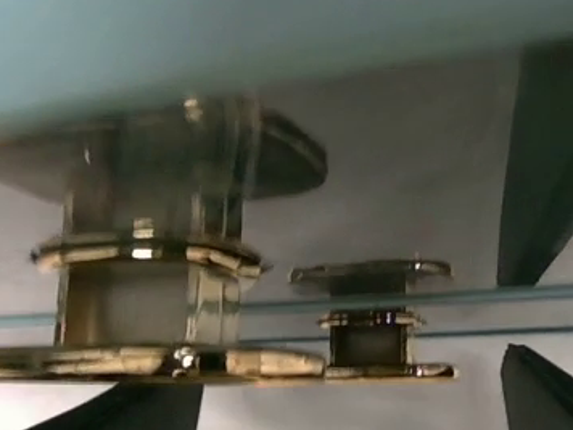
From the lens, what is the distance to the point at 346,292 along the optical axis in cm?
12.2

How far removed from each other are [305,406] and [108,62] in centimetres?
15.5

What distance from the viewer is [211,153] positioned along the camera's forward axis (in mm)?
64

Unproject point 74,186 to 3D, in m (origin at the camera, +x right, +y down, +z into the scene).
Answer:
(-0.022, -0.003, 0.071)

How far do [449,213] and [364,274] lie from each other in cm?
3.2

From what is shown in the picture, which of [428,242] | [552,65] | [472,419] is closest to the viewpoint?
[552,65]

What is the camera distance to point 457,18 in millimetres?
46

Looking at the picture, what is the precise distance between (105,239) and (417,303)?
2.99 inches

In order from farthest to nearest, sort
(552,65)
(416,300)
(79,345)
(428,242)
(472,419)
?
(472,419), (416,300), (428,242), (79,345), (552,65)

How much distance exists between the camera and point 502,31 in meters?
0.045

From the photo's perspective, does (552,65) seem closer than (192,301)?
Yes

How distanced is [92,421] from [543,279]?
80 millimetres

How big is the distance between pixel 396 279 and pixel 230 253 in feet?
0.151

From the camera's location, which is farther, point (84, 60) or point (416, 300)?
point (416, 300)

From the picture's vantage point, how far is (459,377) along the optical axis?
172mm

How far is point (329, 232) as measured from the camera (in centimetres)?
8.8

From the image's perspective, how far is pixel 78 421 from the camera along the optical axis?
102 millimetres

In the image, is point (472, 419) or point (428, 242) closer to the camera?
point (428, 242)

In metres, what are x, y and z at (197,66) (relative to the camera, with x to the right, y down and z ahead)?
(-0.007, -0.011, 0.051)

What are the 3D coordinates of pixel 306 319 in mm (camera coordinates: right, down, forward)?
(5, 24, 147)

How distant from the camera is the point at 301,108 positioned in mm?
56

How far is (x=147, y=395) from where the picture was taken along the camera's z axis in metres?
0.117

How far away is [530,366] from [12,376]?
91 mm
